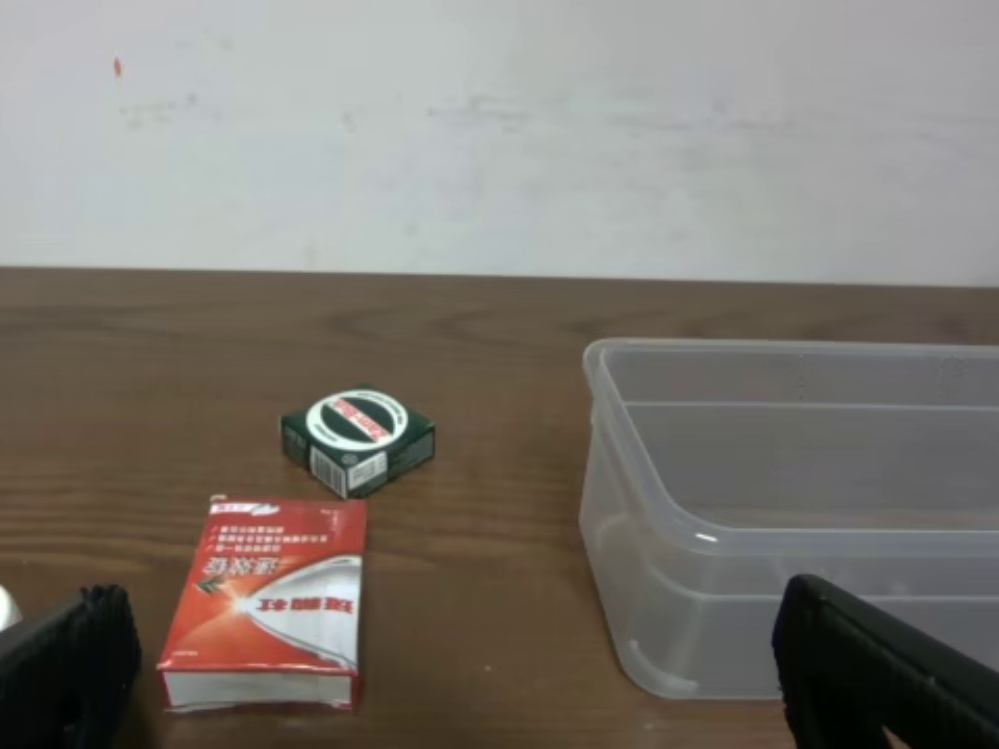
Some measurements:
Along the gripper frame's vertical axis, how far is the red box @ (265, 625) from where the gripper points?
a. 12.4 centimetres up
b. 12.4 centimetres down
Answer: b
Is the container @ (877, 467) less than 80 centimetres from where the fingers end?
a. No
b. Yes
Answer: b
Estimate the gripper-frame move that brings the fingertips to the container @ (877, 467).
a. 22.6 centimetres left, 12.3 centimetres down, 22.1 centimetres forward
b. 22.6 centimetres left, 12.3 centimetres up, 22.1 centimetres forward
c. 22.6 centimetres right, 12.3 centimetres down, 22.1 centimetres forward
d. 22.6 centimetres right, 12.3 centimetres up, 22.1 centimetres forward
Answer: c
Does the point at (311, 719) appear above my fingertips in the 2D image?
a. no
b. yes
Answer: a
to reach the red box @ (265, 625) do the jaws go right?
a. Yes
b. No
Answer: b
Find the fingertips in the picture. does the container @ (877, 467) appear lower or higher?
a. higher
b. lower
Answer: a
